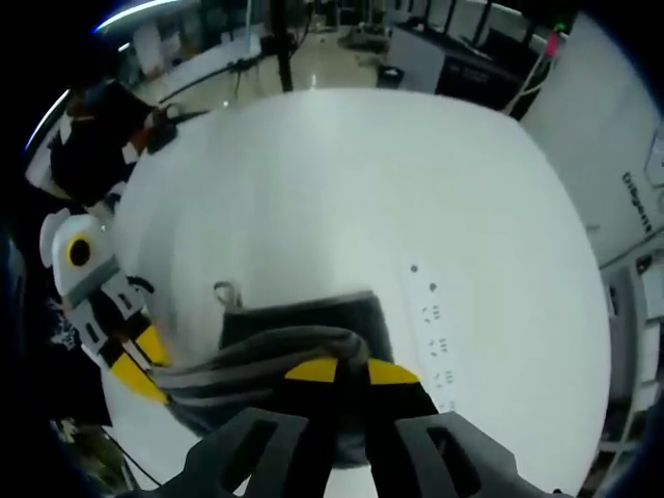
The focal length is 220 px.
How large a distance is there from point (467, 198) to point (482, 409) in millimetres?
327

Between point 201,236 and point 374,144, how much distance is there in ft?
1.053

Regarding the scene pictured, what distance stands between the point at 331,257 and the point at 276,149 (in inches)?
8.88

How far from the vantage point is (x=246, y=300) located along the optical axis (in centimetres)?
24.6

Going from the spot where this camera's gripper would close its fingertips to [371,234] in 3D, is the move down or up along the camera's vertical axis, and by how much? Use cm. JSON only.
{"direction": "up", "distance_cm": 8.7}

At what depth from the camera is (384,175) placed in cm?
32.3

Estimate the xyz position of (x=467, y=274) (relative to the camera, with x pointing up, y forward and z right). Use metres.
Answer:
(-0.021, 0.270, 0.168)

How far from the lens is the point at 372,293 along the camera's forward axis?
0.841 ft

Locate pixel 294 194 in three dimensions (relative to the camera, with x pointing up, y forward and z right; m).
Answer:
(0.093, 0.303, -0.074)

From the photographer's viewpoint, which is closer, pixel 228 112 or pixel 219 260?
pixel 219 260

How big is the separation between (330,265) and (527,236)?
36.1cm

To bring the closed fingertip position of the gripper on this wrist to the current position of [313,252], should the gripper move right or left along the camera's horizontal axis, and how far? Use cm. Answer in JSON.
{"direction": "left", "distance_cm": 5.1}

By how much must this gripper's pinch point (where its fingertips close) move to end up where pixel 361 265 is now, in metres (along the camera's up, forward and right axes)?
(0.048, 0.141, 0.008)

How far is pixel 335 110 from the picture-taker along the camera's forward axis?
1.280ft

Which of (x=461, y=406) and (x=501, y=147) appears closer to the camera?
(x=461, y=406)

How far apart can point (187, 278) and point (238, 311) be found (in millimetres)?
99

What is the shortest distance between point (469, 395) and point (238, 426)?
281 millimetres

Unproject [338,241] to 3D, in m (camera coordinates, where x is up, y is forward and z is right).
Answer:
(0.023, 0.279, -0.009)

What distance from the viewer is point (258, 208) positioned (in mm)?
292

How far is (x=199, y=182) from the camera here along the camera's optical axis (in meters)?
0.310

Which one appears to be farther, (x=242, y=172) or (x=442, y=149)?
(x=442, y=149)

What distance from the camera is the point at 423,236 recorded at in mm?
288

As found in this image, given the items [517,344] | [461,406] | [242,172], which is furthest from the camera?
[242,172]

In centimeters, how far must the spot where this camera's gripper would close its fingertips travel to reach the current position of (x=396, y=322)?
12.8

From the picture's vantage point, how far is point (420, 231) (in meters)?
0.290

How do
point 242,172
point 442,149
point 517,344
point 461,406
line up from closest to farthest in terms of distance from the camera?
point 461,406, point 517,344, point 242,172, point 442,149

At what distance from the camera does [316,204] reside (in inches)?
11.71
